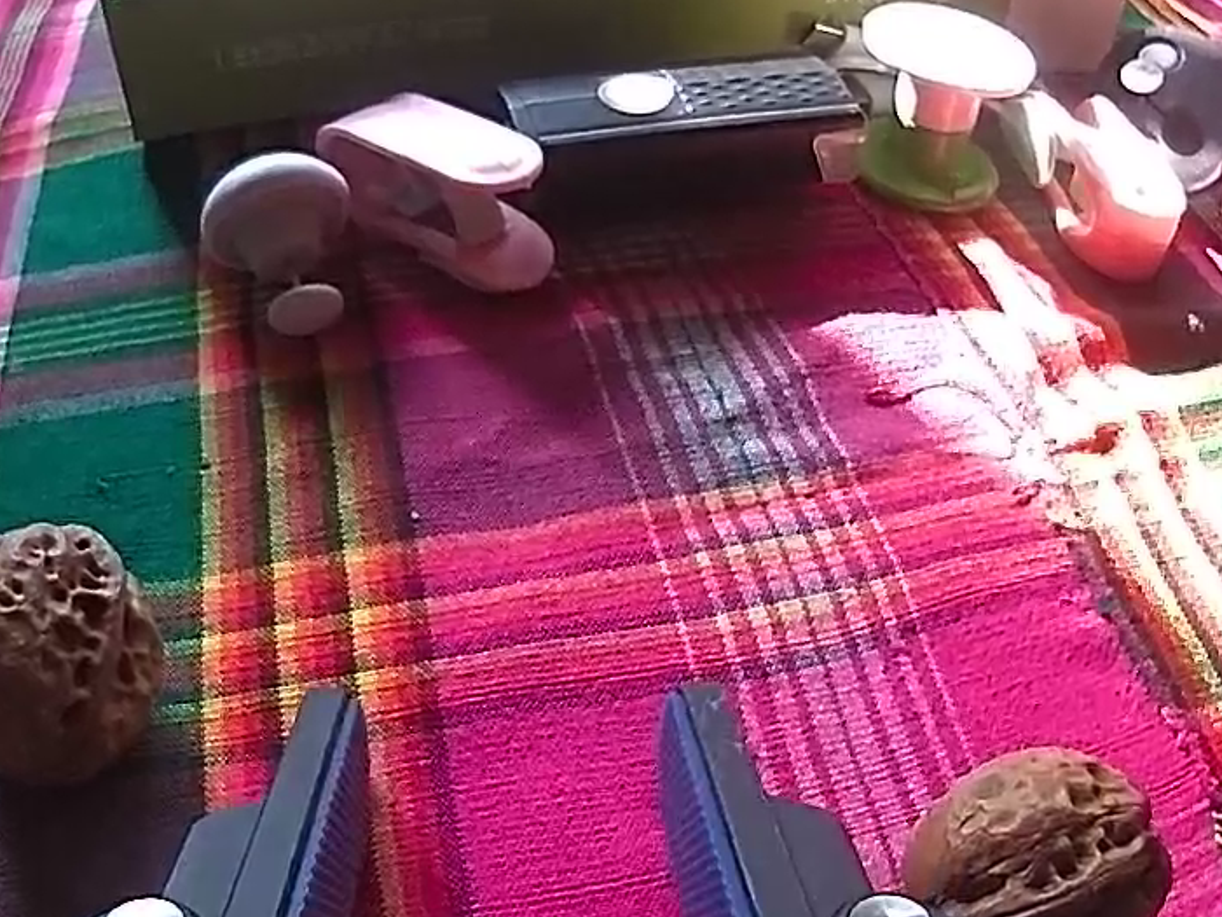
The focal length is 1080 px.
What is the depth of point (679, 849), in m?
0.104
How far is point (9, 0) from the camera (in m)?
0.285
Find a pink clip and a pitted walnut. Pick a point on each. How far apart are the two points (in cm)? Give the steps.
Pink clip: pixel (428, 170), depth: about 17.1 cm
Pitted walnut: pixel (51, 650), depth: about 11.1 cm
Difference in the image plane: about 7.8 cm
Depth difference = 17.1 - 11.1 = 6.0 cm
Total distance = sqrt(difference in the image plane^2 + depth difference^2) = sqrt(7.8^2 + 6.0^2) = 9.8 cm
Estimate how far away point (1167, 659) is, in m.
0.131
